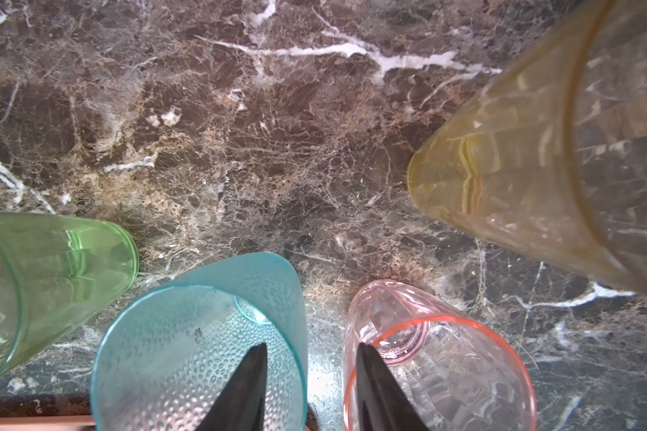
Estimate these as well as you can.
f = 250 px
If the tall amber tumbler at (x=540, y=170) gets towed away from the middle of the image, which side goes last, left or right? left
Does hugging the right side of the frame give less or more clearance from the short green tumbler at (x=45, y=268) than hugging the left side? more
With the gripper at the image centre, which of its sides is more likely to bump the tall amber tumbler at (x=540, y=170), right or left? right
